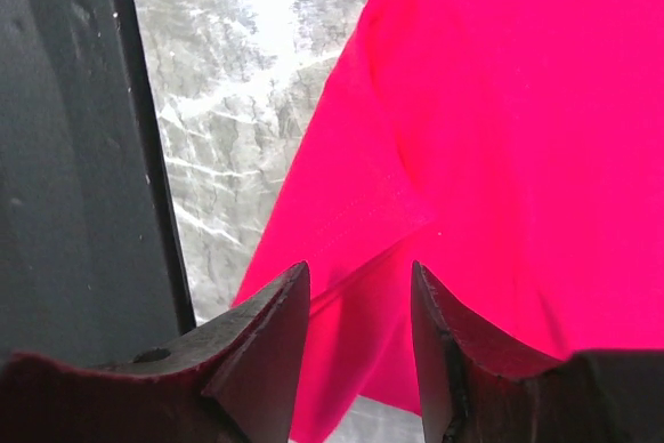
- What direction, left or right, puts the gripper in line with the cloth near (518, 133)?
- Right
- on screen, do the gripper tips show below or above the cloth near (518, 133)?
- Below
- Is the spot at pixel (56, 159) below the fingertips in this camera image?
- No
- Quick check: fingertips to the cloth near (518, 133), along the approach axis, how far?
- ~6 centimeters
